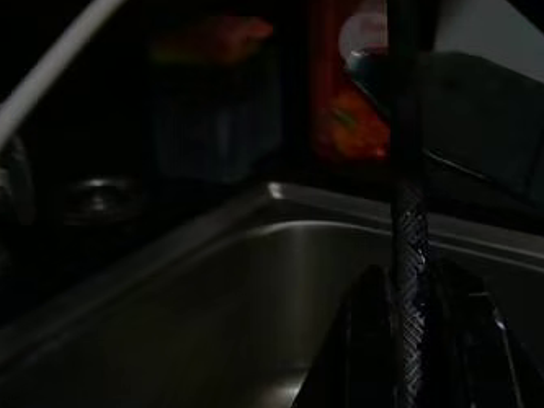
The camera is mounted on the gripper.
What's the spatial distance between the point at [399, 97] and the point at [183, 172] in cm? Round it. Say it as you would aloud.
Fifty centimetres.
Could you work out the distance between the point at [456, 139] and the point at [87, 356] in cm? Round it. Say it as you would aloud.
Thirty-seven centimetres.
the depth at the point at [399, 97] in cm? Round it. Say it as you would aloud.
Ten centimetres.
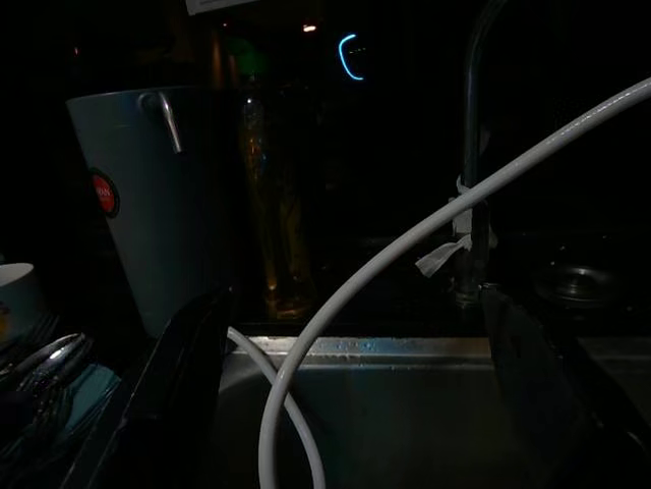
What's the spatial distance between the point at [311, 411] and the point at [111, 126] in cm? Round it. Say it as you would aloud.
Thirty-two centimetres.
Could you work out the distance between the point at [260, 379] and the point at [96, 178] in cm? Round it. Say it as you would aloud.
Twenty-four centimetres.
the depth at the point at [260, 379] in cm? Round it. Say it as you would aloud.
Forty centimetres.
